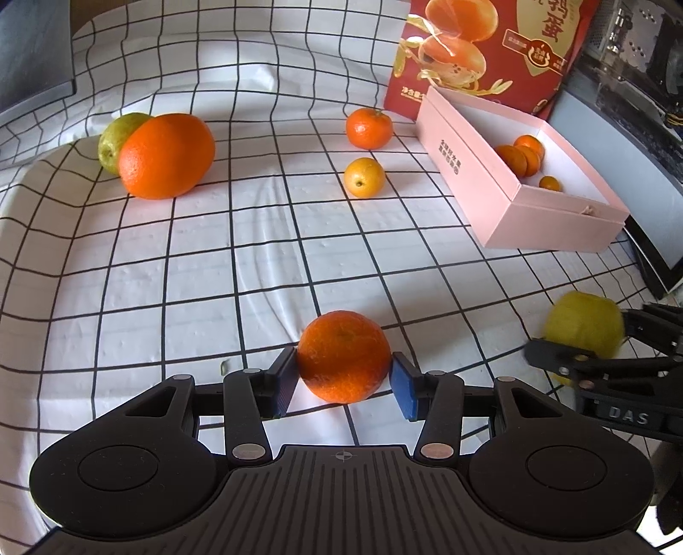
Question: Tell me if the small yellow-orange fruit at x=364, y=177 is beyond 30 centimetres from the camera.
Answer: no

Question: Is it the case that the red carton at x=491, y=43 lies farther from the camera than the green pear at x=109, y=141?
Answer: yes

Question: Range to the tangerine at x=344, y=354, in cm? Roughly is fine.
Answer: I'd say 13 centimetres.

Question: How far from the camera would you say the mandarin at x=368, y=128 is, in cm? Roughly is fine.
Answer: 29 centimetres.

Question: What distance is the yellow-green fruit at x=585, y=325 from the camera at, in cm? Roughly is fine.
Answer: Close to 14 centimetres.

